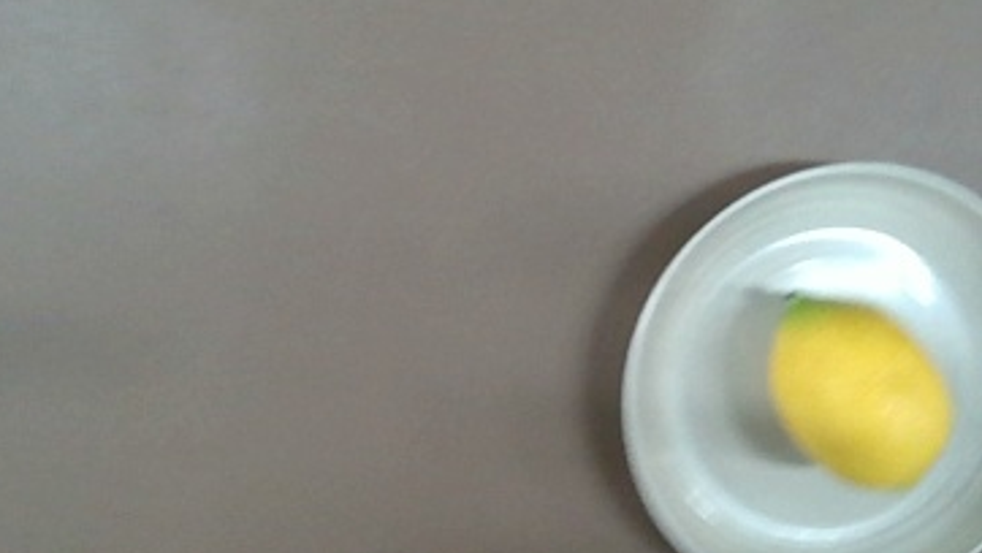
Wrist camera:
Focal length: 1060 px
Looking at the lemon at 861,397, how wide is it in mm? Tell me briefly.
Width-wise, the lemon at 861,397 comes in at 82 mm.
